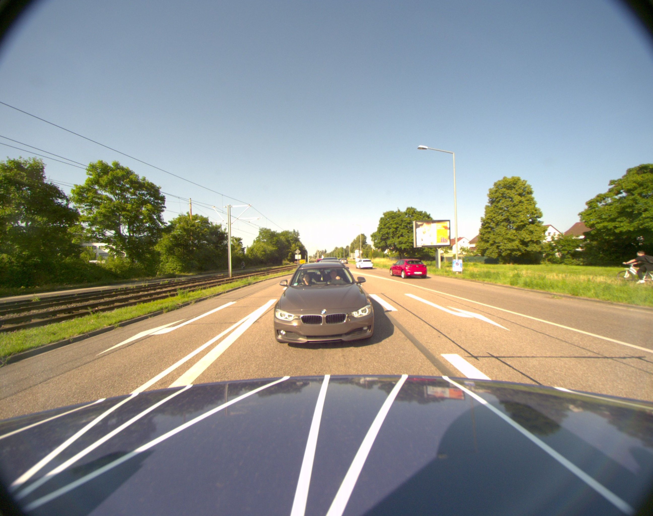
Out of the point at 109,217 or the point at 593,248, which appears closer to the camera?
the point at 109,217

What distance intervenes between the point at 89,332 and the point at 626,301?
15.4m

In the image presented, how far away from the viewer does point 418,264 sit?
15.3 metres

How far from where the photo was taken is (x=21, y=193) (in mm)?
14918

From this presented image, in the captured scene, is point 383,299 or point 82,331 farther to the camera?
point 383,299

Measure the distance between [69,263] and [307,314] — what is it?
1014 inches

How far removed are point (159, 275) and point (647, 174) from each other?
54919 mm

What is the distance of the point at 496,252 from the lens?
38798mm

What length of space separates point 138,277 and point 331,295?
28761 mm

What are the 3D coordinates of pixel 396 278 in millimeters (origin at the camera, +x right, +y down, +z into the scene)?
(5430, 1395, 18199)

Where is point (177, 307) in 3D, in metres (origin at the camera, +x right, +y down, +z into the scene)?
(-5.55, 1.74, 8.47)

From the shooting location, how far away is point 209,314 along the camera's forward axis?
7708 mm

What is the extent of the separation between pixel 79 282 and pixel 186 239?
1252 centimetres

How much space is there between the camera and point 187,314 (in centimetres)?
777

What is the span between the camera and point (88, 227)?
21.4 meters

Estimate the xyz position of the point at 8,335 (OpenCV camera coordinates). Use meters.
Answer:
(-8.44, 1.99, 6.07)

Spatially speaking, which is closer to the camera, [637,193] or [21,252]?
[21,252]

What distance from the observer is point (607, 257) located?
3142 cm

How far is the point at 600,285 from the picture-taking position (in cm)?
1018

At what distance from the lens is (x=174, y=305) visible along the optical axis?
888cm

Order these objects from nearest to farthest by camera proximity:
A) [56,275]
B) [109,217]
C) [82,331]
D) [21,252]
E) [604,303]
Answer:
[82,331] < [604,303] < [21,252] < [56,275] < [109,217]

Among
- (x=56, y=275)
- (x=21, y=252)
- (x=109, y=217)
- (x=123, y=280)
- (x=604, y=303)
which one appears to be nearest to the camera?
(x=604, y=303)

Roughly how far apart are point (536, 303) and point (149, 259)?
1271 inches
